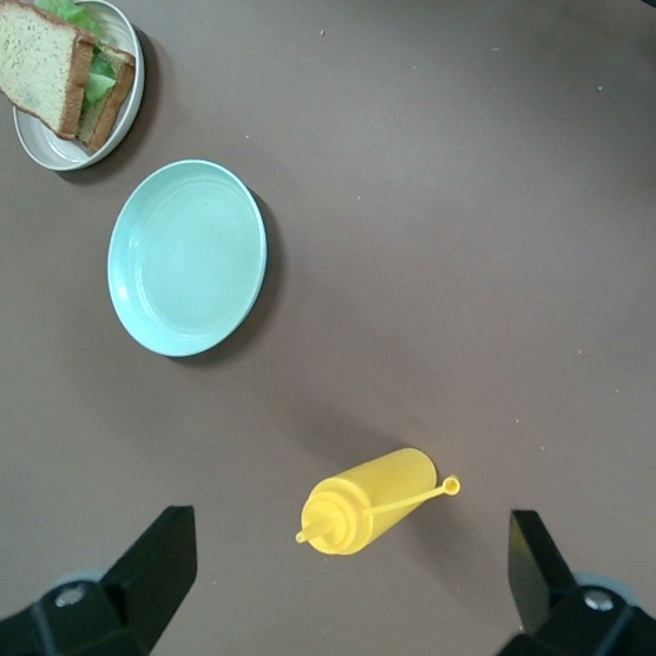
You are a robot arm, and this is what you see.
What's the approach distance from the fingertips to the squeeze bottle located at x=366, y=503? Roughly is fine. 0.16 metres
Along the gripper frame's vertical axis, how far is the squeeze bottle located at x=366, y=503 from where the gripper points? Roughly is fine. down 0.07 metres
